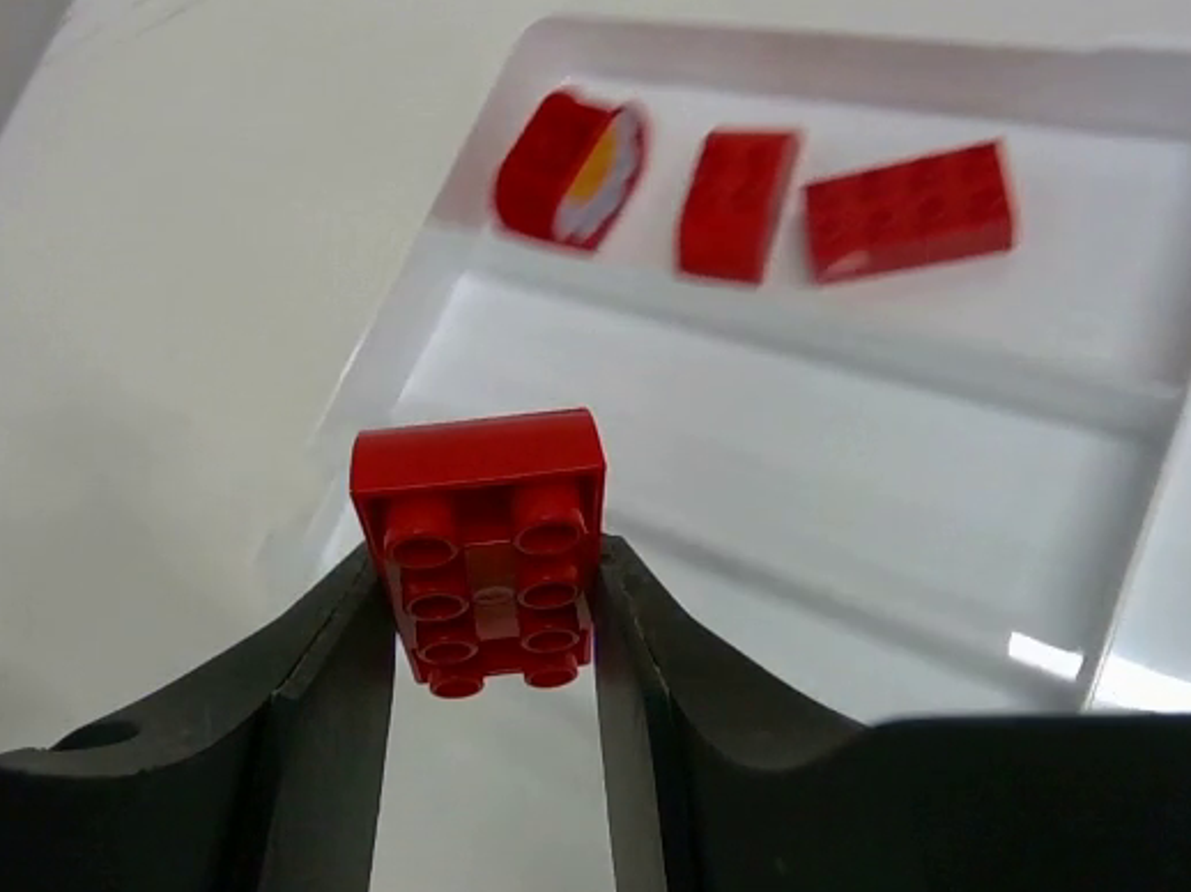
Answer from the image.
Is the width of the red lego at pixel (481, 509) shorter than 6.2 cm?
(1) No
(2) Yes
2
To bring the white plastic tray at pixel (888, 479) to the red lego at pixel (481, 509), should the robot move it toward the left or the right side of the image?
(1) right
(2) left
2
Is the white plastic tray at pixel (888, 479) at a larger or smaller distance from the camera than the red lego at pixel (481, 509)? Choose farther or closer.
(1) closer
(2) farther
2
